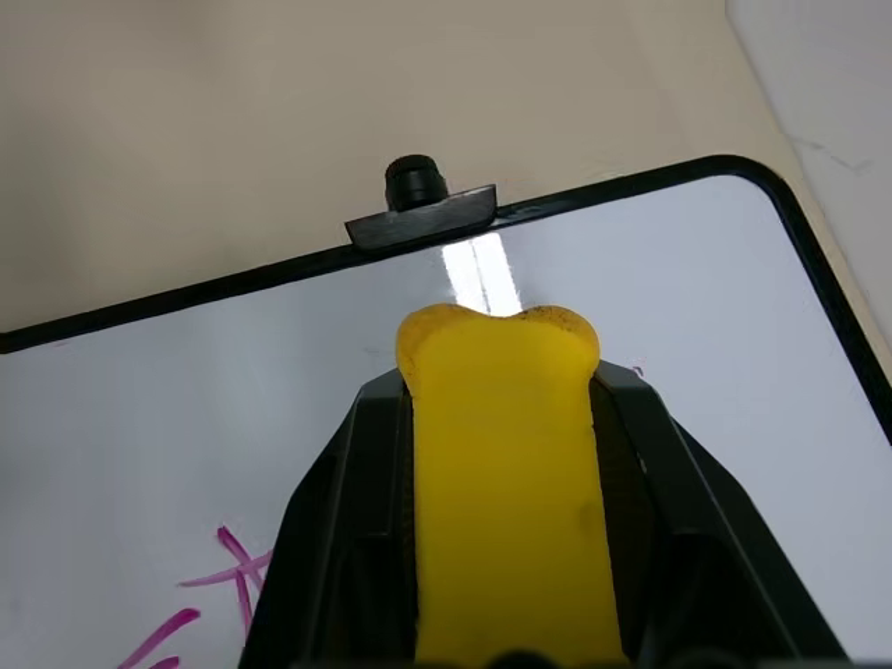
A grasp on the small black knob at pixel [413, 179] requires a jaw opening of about 1.2 cm.
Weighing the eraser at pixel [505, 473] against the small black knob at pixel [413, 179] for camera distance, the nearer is the eraser.
